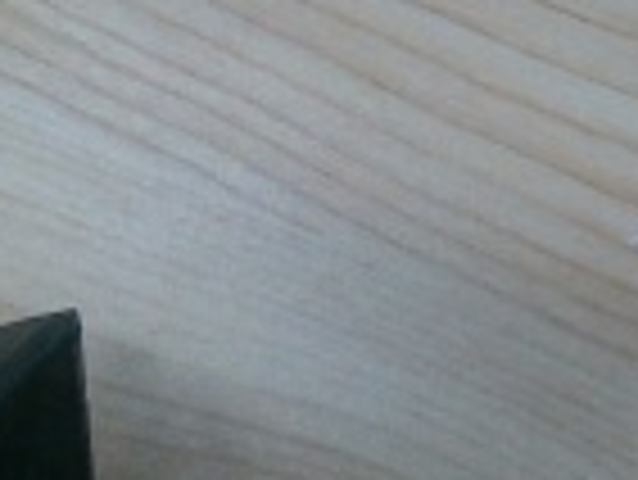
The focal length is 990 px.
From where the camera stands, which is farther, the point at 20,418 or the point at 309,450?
the point at 309,450

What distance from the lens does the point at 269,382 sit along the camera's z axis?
0.360 feet

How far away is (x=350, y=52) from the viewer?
0.439ft

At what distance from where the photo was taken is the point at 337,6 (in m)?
0.138

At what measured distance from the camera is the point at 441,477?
10.2cm

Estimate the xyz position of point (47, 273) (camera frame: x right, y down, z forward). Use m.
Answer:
(-0.032, 0.004, 0.119)

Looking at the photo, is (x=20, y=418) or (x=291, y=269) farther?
(x=291, y=269)

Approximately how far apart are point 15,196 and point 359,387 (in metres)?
0.050

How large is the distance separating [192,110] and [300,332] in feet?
0.116

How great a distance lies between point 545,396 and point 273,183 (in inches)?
1.67

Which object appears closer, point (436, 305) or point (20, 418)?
point (20, 418)

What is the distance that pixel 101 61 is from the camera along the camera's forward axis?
0.135m

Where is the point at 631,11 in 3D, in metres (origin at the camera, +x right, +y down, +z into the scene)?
(0.043, -0.031, 0.135)

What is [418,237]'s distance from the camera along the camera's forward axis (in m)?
0.118

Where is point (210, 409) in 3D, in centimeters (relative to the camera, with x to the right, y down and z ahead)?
(-1.2, 1.9, 10.8)

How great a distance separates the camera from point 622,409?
4.13 inches

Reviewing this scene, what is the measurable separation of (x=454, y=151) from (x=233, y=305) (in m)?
0.034

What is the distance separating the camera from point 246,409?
10.8cm

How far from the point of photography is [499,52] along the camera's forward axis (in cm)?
13.2

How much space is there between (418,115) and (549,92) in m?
0.018
